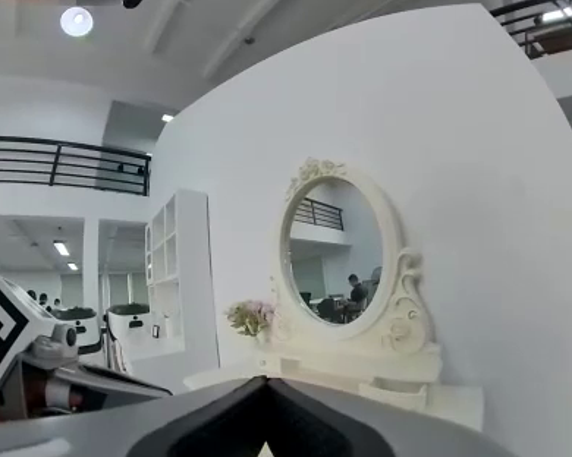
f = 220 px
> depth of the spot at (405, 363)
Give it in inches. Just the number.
20.3
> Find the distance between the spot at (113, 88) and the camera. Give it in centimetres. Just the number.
335.3
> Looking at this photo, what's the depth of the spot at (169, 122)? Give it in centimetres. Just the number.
279.0
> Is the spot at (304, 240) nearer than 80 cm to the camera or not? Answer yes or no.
No
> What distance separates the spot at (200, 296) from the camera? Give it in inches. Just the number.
54.2
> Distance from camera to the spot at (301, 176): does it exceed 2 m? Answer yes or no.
No
